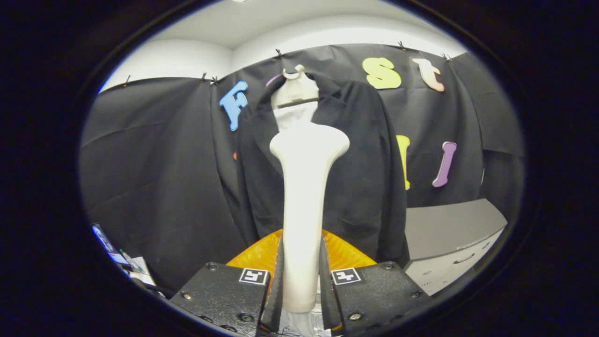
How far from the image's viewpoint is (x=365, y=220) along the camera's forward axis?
29.8cm

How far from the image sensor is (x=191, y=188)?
0.718 meters

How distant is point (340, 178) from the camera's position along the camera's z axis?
0.312 meters

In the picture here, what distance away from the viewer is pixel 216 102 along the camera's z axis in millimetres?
862

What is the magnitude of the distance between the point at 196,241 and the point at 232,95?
1138 mm

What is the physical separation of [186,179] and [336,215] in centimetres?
85.7

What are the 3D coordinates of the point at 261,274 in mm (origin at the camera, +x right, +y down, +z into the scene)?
(-24, 67, 62)

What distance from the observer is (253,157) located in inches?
14.04

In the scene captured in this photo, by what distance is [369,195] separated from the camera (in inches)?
11.78

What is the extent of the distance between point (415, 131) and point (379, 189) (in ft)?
1.747

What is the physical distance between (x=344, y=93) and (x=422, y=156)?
577mm

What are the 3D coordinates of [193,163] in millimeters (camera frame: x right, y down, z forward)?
(-680, -49, 741)

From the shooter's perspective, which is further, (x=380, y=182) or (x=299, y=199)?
(x=380, y=182)

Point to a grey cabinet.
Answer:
[449,234]

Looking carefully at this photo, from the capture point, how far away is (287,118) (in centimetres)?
33.9

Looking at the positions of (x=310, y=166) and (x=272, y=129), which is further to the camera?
(x=272, y=129)

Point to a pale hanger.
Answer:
(295,89)

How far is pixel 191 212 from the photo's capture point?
2.252ft

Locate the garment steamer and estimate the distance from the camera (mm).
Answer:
(306,187), 133 mm

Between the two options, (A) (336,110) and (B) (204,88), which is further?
(B) (204,88)
